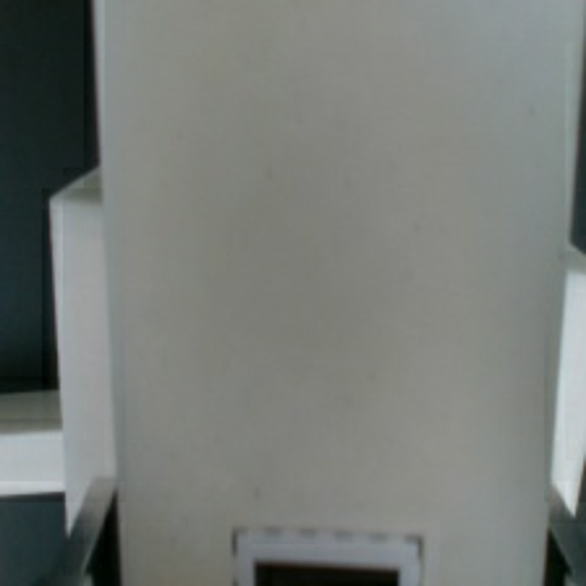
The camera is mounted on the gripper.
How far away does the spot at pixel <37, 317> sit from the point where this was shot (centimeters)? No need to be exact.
roughly 23 cm
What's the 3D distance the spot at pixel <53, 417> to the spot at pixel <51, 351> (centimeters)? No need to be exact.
roughly 4 cm
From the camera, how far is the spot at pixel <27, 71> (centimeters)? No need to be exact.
roughly 21 cm
